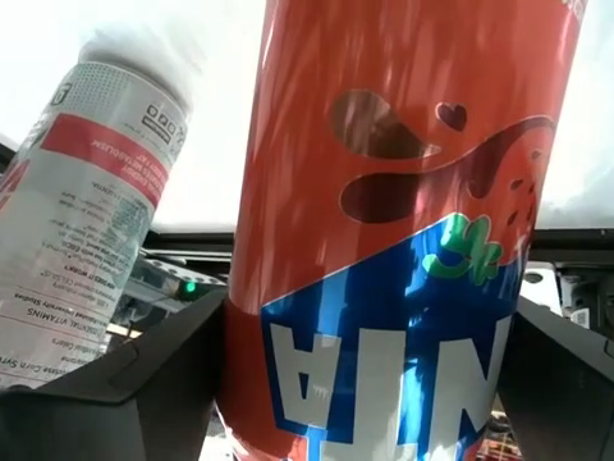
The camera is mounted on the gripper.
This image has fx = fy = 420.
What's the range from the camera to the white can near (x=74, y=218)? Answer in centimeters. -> Roughly 15 centimeters from the viewpoint.
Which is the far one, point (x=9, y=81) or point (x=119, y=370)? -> Point (x=9, y=81), it's more distant.
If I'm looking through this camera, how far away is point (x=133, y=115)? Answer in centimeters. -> Approximately 17 centimeters.
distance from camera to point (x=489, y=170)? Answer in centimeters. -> It's roughly 7 centimeters from the lens.
